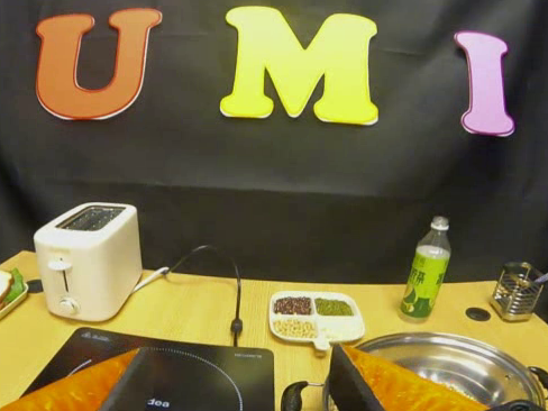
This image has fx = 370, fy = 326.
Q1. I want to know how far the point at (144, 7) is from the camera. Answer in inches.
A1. 24.9 inches

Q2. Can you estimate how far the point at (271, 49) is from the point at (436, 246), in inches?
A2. 21.4 inches

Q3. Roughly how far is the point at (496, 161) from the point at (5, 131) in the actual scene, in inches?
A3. 47.0 inches

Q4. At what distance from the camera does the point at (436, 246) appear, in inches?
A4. 21.2 inches

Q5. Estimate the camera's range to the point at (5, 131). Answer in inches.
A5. 26.1 inches

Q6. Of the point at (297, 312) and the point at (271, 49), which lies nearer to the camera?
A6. the point at (297, 312)

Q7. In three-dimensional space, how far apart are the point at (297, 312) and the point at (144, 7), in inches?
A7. 30.0 inches

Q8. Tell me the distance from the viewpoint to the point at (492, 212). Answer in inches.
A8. 30.3 inches

